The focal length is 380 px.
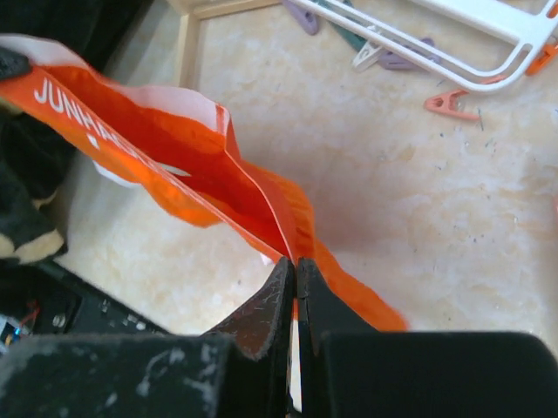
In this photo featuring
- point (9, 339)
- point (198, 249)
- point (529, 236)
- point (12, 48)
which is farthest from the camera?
point (9, 339)

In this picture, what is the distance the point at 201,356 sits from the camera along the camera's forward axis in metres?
0.033

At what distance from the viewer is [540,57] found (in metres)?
0.332

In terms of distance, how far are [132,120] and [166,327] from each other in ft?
0.857

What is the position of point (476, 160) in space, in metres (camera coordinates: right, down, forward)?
(0.190, -0.047, 0.348)

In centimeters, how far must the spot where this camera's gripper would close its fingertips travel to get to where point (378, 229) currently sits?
24.1

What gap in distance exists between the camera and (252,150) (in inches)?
17.56

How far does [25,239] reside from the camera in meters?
0.476

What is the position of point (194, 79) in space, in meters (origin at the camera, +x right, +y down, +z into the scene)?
(-0.108, -0.169, 0.501)

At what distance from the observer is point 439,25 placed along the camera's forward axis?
38.9cm

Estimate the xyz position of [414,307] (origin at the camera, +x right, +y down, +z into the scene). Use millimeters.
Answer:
(127, 93, 343)

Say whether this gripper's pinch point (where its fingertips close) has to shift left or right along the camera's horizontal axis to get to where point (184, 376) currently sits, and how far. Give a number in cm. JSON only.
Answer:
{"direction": "left", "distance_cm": 1.6}

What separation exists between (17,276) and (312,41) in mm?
475

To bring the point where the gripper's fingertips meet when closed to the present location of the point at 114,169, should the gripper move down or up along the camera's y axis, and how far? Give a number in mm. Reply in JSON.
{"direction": "up", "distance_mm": 49}

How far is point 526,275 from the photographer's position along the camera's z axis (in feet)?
1.025

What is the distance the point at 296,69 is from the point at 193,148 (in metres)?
0.234

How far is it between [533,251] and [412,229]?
0.105m

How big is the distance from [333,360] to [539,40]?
14.90 inches

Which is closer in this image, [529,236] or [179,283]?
[529,236]

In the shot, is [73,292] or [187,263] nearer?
[187,263]

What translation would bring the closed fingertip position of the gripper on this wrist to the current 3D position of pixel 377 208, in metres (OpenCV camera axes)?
(0.092, -0.022, 0.227)

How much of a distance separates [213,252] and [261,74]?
0.727 ft

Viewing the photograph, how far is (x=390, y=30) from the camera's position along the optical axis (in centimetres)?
35.6

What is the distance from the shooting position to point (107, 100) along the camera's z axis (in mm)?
282

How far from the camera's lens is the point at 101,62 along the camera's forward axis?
556mm

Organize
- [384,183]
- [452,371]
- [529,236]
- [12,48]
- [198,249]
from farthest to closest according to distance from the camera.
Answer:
[198,249] > [384,183] > [529,236] > [12,48] > [452,371]

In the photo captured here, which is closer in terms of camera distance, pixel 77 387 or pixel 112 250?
pixel 77 387
